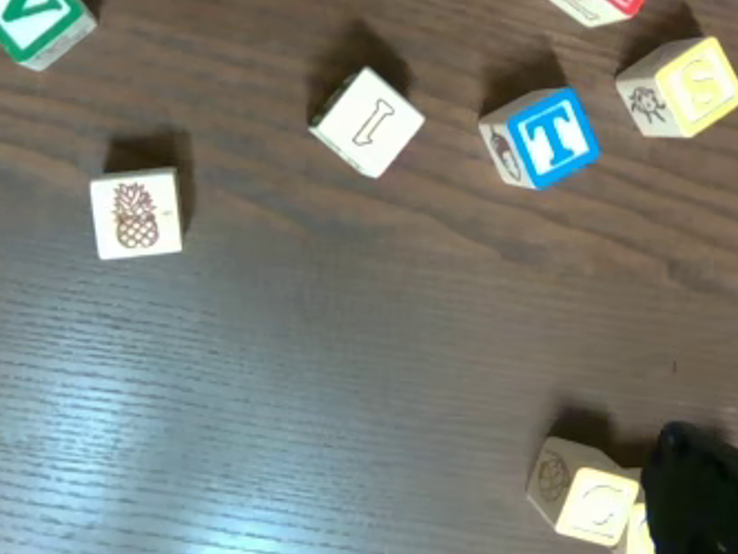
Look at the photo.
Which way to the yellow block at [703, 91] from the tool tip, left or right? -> Right
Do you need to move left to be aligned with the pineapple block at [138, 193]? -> Yes
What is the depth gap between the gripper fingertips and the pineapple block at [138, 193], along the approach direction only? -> Approximately 6.6 inches
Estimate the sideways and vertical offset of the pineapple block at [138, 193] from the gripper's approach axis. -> Left: 2.2 inches, down: 1.4 inches
